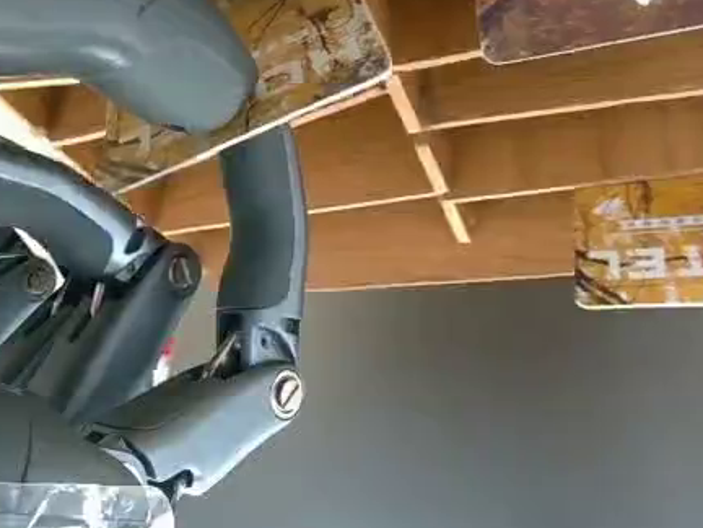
shallower of the point at <544, 387> and the point at <562, 142>	point at <562, 142>
spatial distance the point at <544, 387> to the point at <570, 411> (centimetres)	1.3
dist the point at <624, 272> to the point at <375, 139> (centimetres)	7.5
distant one of the point at <570, 411>, the point at <526, 258>	point at <570, 411>
